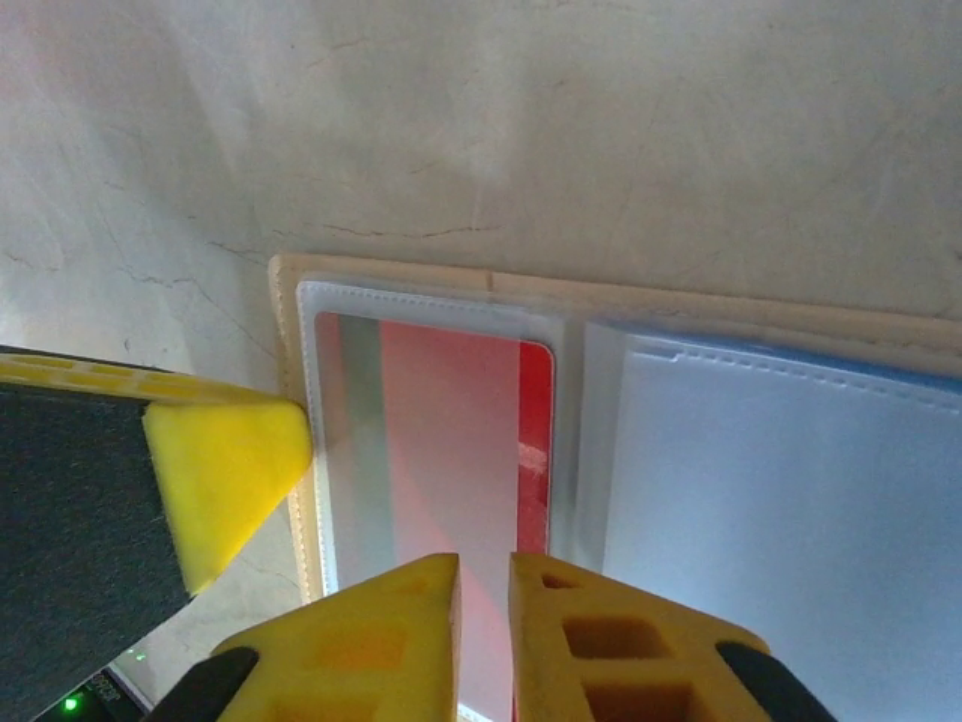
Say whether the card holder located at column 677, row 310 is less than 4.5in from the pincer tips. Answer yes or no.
Yes

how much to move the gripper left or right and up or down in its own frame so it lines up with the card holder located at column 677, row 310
Right: 1.1in / up: 1.6in

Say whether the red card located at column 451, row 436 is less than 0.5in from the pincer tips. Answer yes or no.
No

